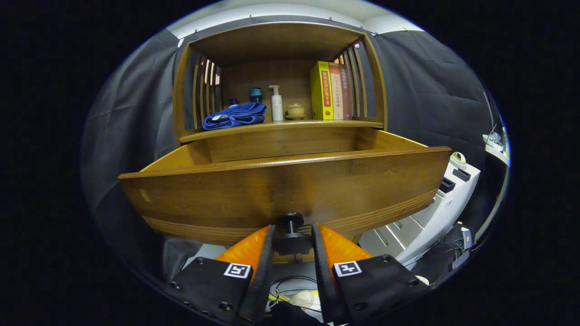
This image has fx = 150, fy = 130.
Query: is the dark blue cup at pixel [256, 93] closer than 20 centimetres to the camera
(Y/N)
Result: N.
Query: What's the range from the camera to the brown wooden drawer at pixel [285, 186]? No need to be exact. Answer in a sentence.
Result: I'd say 13 centimetres.
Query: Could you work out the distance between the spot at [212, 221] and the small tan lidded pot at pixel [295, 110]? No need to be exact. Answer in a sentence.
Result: The distance is about 56 centimetres.
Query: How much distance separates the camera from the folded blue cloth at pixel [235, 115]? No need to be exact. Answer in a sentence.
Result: I'd say 37 centimetres.
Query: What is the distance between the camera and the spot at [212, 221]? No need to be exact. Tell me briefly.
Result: 14 centimetres.
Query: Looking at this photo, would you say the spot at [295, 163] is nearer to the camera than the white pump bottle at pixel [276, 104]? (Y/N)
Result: Y.
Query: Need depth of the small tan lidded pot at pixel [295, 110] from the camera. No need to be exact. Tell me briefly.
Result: Roughly 57 centimetres from the viewpoint.
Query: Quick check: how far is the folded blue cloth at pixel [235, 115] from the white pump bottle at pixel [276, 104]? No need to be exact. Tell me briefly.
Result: Straight line: 28 centimetres.
